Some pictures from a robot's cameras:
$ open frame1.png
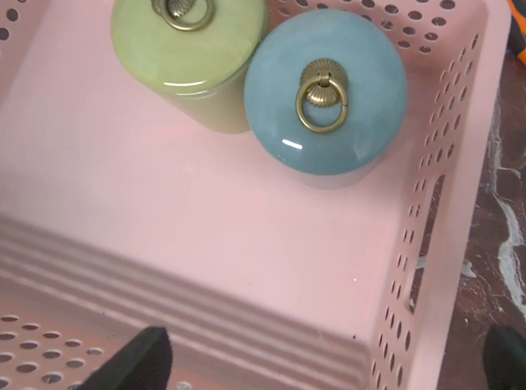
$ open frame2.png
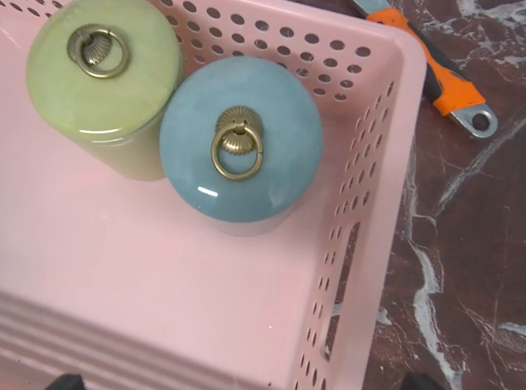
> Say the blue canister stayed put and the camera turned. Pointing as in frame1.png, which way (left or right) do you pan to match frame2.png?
right
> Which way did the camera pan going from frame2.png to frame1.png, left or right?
left
